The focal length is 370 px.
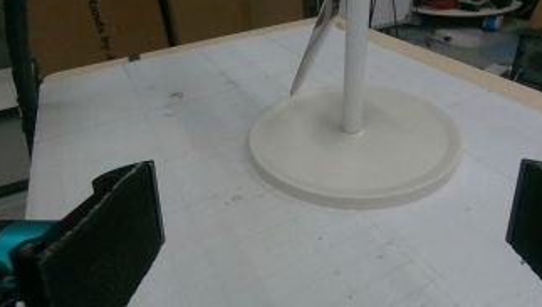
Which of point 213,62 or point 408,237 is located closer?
point 408,237

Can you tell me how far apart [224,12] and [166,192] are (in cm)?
193.0

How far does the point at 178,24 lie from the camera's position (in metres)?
1.982

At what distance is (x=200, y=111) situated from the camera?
453 millimetres

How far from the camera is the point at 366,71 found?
50.9 centimetres

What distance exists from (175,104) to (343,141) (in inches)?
9.25

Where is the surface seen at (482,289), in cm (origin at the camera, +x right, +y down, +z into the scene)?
(13.1, 8.4, 21.5)

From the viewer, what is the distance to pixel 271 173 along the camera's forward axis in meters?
0.316

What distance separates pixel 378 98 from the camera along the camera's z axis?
41.1 centimetres

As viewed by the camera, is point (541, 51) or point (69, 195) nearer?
point (69, 195)

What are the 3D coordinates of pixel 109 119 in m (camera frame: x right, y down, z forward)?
(-0.194, -0.041, 0.455)

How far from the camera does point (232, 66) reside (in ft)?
1.872

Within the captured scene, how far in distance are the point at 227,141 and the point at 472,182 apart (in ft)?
0.776

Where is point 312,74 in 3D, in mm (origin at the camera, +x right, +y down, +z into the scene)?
(60, -111, 514)

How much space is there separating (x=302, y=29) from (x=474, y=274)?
1.902ft

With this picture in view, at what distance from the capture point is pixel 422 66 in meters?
0.508

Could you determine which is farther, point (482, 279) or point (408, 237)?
point (408, 237)

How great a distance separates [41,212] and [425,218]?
315 millimetres

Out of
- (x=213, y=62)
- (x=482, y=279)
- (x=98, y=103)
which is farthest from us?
(x=213, y=62)

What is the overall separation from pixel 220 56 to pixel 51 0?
1.553 metres

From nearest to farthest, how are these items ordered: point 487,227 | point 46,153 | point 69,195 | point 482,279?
1. point 482,279
2. point 487,227
3. point 69,195
4. point 46,153

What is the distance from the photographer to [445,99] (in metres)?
0.421

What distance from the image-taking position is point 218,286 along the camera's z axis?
0.240 metres
